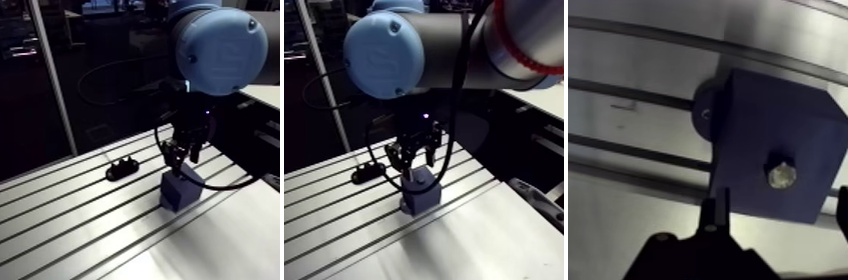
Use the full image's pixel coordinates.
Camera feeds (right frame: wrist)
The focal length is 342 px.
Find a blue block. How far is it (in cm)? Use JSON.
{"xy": [777, 144], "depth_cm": 19.3}
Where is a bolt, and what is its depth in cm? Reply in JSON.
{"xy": [782, 174], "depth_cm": 19.3}
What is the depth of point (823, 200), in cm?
21.2
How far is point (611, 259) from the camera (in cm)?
32.8
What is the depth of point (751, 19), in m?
0.223
